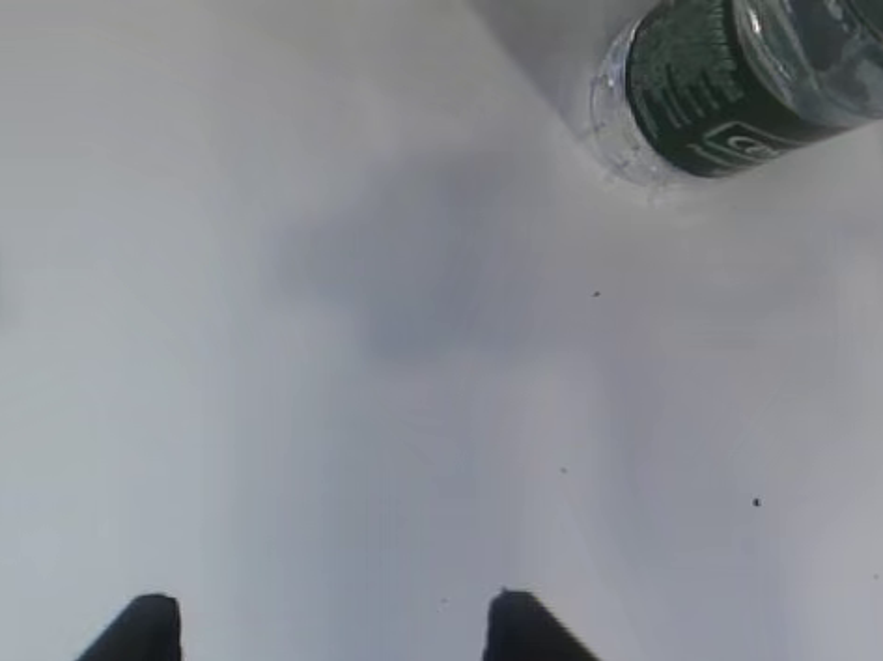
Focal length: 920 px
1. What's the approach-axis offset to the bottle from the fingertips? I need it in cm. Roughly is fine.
About 16 cm.
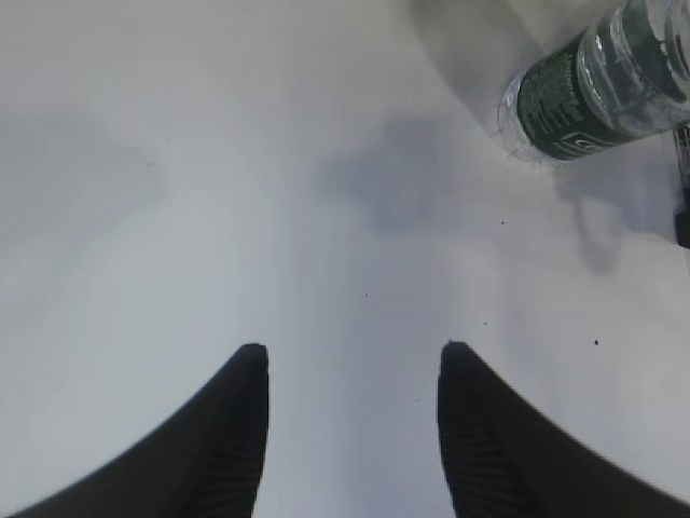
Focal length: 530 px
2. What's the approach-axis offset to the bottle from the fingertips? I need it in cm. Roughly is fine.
About 13 cm.
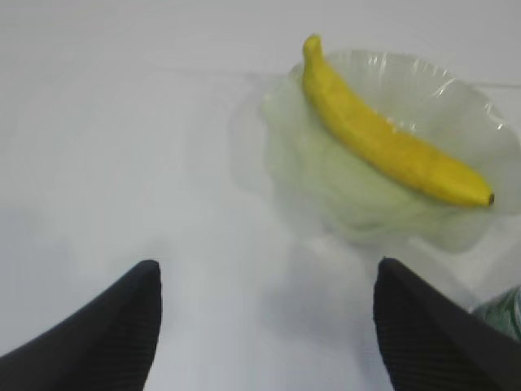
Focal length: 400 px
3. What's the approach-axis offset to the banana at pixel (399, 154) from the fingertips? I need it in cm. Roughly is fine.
About 24 cm.
